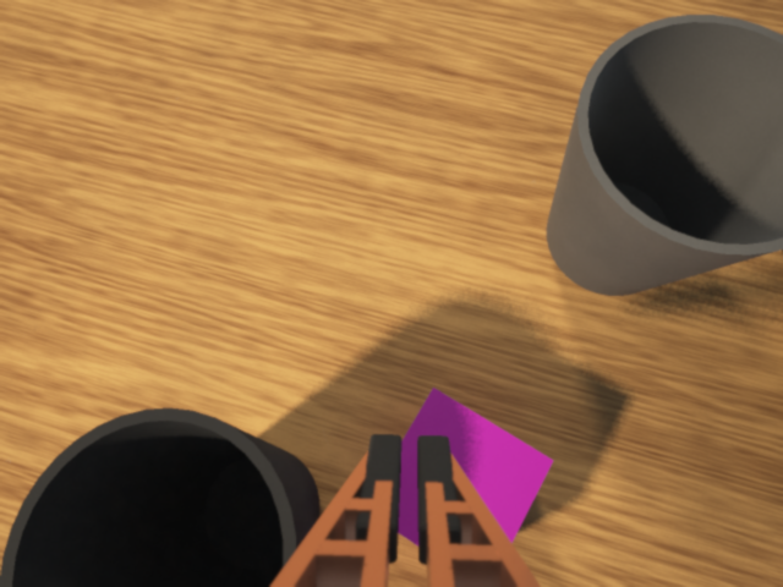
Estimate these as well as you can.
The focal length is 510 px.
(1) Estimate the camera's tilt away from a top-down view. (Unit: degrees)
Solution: 16
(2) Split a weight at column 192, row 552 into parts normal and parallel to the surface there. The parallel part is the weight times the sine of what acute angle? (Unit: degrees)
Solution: 83
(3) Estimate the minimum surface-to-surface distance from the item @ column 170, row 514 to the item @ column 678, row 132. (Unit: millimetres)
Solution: 114
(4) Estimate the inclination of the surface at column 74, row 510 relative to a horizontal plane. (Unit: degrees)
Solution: 83
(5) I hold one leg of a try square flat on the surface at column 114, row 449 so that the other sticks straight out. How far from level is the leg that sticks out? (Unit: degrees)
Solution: 7
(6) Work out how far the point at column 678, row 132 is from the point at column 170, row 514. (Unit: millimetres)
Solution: 234
